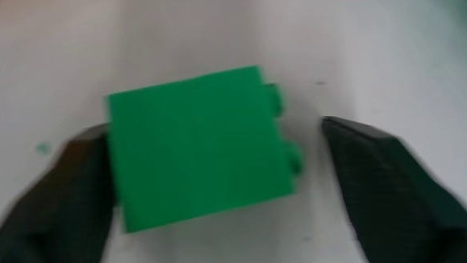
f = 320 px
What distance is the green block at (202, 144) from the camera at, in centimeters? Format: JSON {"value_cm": 8}
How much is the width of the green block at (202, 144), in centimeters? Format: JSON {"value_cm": 4}
